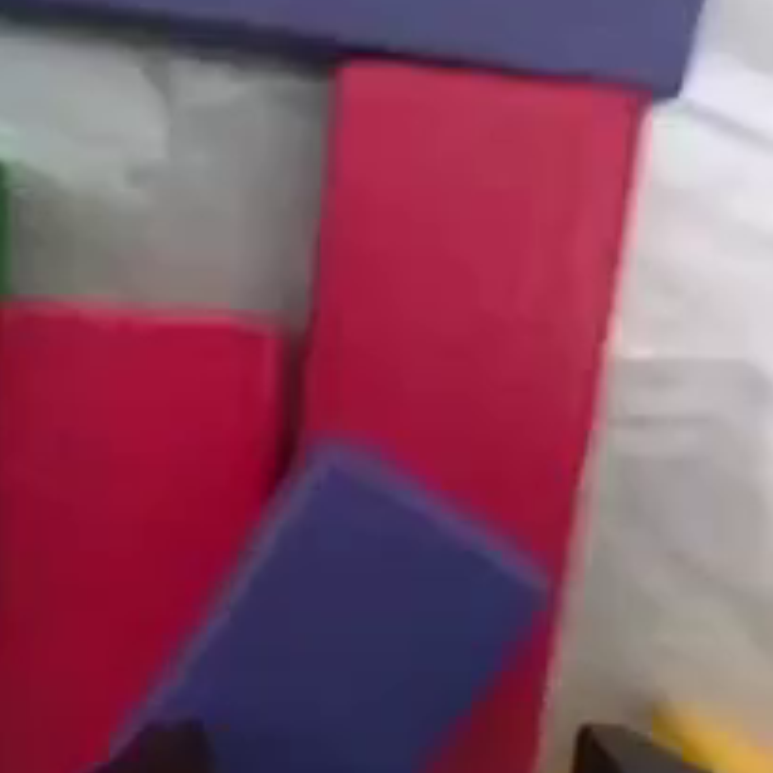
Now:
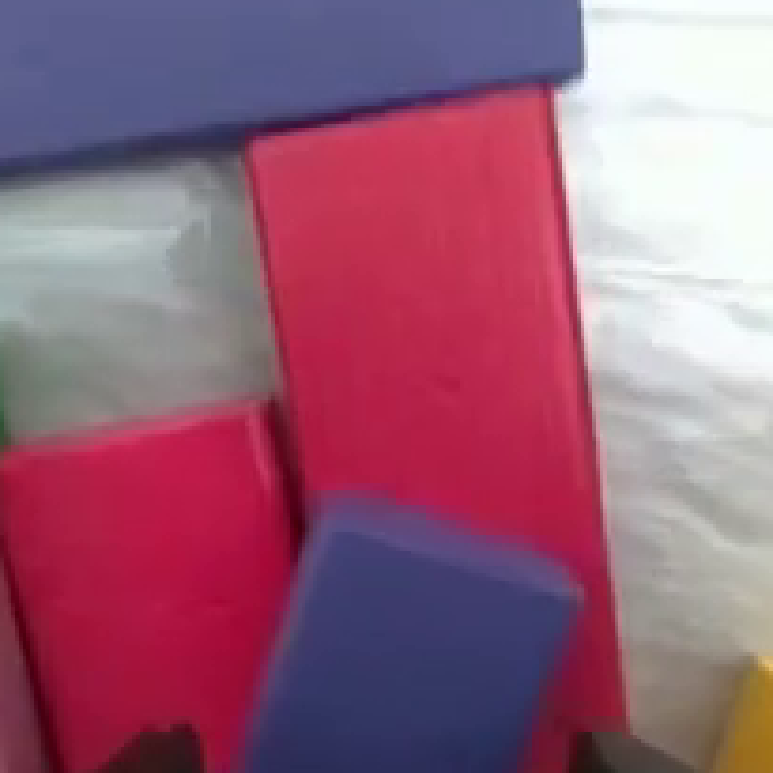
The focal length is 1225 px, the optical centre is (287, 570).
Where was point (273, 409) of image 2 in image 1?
[292, 333]
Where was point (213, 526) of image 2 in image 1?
[203, 431]
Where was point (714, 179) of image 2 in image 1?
[756, 236]
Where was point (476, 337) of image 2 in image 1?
[509, 319]
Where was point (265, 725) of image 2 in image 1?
[208, 640]
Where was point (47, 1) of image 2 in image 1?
out of view
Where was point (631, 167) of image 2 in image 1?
[684, 202]
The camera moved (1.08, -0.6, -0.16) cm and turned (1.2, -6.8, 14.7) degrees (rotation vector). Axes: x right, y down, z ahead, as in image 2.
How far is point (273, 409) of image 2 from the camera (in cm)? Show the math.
Match in image 1: (292, 333)
Lens distortion: small
With the camera's turn undone = (292, 333) rotated by (-1.2, 6.8, -14.7) degrees = (379, 346)
Disparity in x = 379 − 273 = 106 px
Pixels from centre = 379 − 287 = 92 px
Depth = (focal length × move right − pixels from centre × move ahead) ÷ disparity = (1225 × 1.08 − 92 × (-0.16)) ÷ 106 = (1323 − (-14.72)) ÷ 106 = 1337.72 ÷ 106 = 12.6 cm
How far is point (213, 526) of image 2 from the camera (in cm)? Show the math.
Match in image 1: (203, 431)
Lens distortion: small
With the camera's turn undone = (203, 431) rotated by (-1.2, 6.8, -14.7) degrees = (318, 464)
Disparity in x = 318 − 213 = 105 px
Pixels from centre = 318 − 287 = 31 px
Depth = (focal length × move right − pixels from centre × move ahead) ÷ disparity = (1225 × 1.08 − 31 × (-0.16)) ÷ 105 = (1323 − (-4.96)) ÷ 105 = 1327.96 ÷ 105 = 12.6 cm
